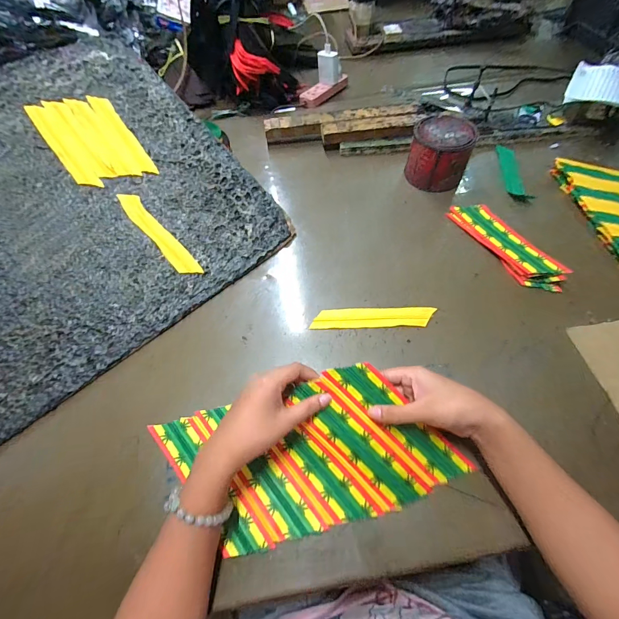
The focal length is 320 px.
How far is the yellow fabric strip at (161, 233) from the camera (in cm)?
50.5
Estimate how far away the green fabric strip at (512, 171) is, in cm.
62.1
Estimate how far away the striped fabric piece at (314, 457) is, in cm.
35.6
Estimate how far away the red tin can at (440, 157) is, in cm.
58.4
